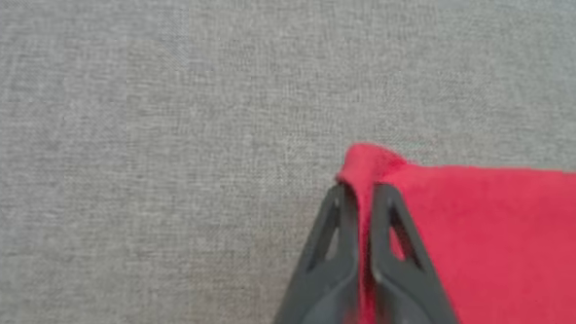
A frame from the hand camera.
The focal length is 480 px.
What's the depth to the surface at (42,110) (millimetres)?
The depth is 164 mm.
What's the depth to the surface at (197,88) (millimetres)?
The depth is 171 mm.
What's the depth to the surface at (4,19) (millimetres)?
The depth is 181 mm.
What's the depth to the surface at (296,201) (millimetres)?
The depth is 153 mm.
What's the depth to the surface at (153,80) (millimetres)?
The depth is 172 mm.
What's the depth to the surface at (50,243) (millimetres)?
The depth is 146 mm.
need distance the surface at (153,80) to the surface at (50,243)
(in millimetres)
About 60 mm.
